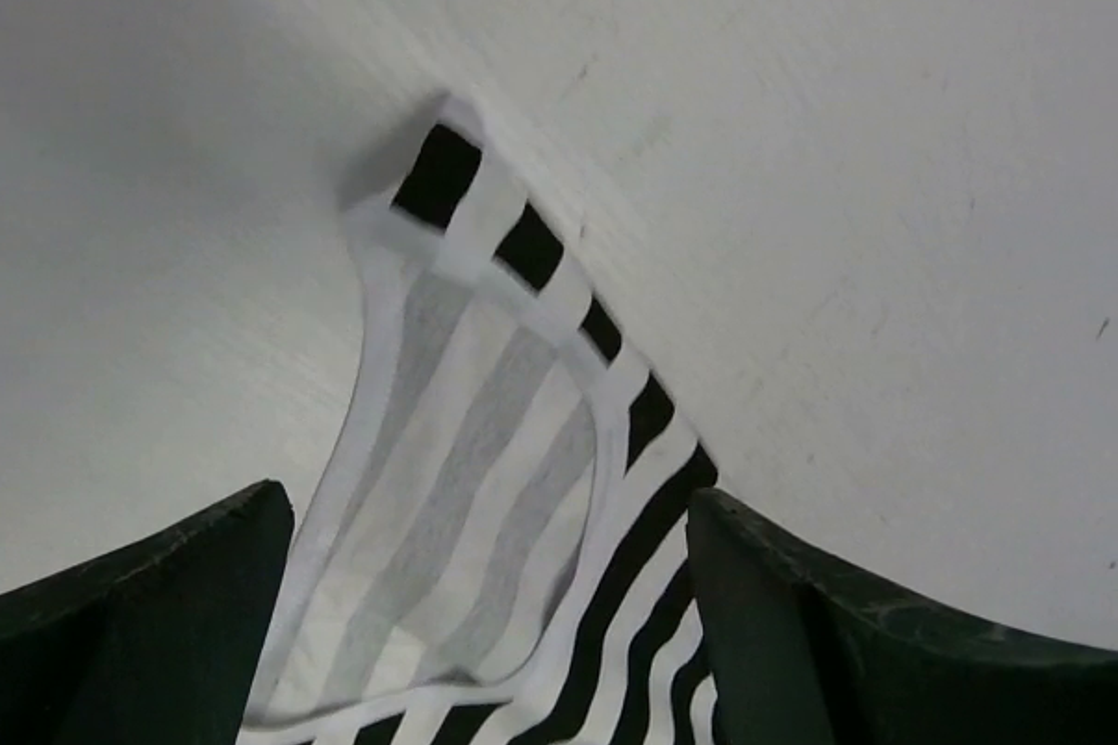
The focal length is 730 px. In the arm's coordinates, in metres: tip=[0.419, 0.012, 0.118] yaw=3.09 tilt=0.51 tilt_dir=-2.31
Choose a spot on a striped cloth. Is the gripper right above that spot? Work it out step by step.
Striped cloth: pixel (484, 668)
Going straight down, the gripper lands at: (388, 323)
Offset right in the image ≈ 0.030 m
Offset up in the image ≈ -0.174 m
Image right, in the arm's axes = (cos(yaw), sin(yaw)) = (cos(3.09), sin(3.09)) = (-0.999, 0.052)
Image up, in the arm's axes = (-sin(yaw), cos(yaw)) = (-0.052, -0.999)
Move = offset right · image right + offset up · image up = 0.030 · (-0.999, 0.052) + (-0.174) · (-0.052, -0.999) = (-0.021, 0.175) m
New position = tip + move = (0.419, 0.012) + (-0.021, 0.175) = (0.398, 0.187) m
Length of the move = √((-0.021)² + 0.175²) = 0.176 m
Lined up (within 0.02 m)? 0.176 ≥ 0.02, so no
